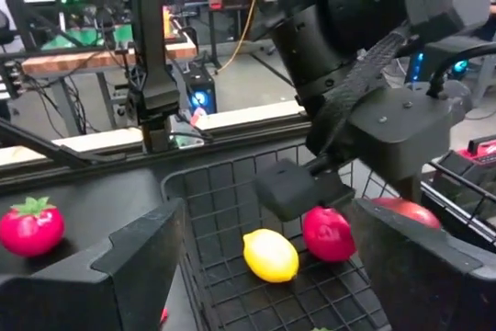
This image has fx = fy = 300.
Question: How do I reposition the tool tip sideways and up or down so it's aimed at the dark red apple seen at (328, 239)?
Answer: right 3.1 inches, down 5.5 inches

Question: How far apart sideways are the gripper tips and the basket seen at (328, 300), and in what direction?
Answer: right 3.0 inches

Question: Estimate how much forward motion is left before the fingertips draw even with the dark red apple seen at (328, 239).
Answer: around 7.4 inches

